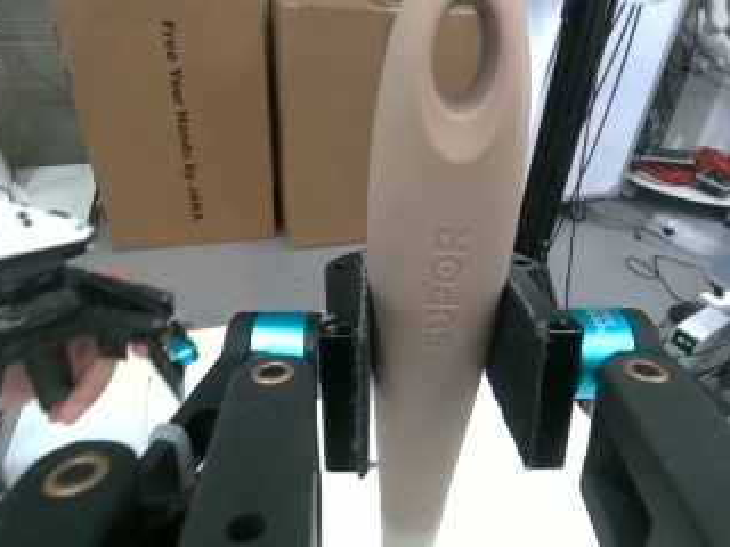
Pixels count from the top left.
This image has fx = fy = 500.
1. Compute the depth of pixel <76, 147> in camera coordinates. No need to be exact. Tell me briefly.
Its depth is about 2.5m.
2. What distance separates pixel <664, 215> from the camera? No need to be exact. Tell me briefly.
Close to 2.5m.
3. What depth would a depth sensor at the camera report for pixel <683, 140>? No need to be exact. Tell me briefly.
Maybe 2.6m.
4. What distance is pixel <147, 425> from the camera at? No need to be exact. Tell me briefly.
Roughly 0.5m.
